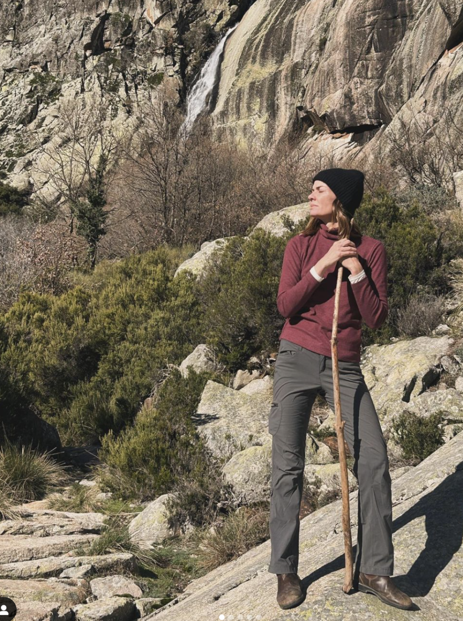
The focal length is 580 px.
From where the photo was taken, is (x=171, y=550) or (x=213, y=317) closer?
(x=171, y=550)

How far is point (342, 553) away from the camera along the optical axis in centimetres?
310

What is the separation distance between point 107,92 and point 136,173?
22.3 metres

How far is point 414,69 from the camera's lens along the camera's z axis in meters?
23.8

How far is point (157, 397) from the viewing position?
8.98 meters

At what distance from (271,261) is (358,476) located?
8267 mm

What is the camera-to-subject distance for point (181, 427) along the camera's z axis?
754cm

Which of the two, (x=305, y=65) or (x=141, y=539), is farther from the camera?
(x=305, y=65)

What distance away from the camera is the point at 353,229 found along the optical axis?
3.03 metres

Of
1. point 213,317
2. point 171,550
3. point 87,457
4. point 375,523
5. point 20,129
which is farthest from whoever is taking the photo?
point 20,129

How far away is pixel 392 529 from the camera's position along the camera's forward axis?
130 inches

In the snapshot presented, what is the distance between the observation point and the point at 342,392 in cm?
279

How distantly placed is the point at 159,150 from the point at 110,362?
1195 cm

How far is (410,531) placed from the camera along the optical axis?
316 cm

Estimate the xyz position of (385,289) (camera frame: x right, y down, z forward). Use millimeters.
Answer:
(771, -104, 2918)

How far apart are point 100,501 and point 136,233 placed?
14.7 m

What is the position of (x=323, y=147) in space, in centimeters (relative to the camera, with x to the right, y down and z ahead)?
(428, -756, 2702)

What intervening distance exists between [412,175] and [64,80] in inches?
1387

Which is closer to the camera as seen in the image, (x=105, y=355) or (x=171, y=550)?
(x=171, y=550)

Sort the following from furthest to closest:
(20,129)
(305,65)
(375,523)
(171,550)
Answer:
1. (20,129)
2. (305,65)
3. (171,550)
4. (375,523)

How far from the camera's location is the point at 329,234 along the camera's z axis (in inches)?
120

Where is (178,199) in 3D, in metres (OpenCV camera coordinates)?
(-1.84, -3.83, 20.05)

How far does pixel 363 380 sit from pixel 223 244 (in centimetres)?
1108
